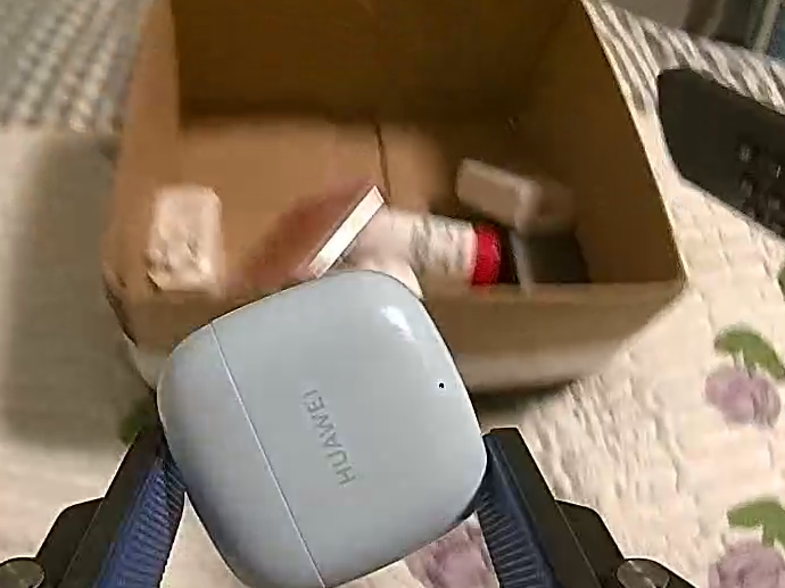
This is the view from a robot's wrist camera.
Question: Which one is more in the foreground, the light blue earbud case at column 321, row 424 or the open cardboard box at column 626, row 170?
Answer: the light blue earbud case

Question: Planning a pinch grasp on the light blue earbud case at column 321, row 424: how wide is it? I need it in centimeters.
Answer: 4.5 centimeters

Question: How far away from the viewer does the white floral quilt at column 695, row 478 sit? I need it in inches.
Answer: 11.3 inches

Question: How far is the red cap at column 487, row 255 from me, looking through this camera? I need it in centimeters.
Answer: 32.8 centimeters

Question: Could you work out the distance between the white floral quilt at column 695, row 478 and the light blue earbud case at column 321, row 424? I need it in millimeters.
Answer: 267 millimeters

